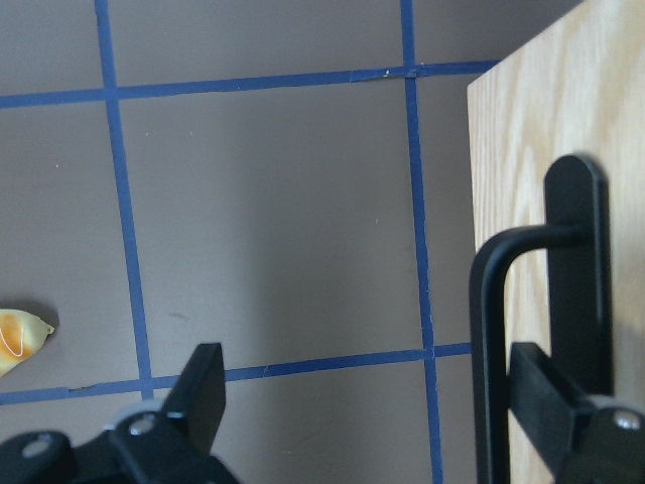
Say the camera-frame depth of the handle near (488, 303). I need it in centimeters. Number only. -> 14.4
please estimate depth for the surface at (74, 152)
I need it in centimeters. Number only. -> 37.4
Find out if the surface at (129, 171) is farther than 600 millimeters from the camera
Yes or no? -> no
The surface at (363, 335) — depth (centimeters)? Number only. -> 39.9
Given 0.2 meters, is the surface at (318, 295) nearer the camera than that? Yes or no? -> no
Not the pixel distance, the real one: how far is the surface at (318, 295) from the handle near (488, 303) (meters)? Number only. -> 0.259
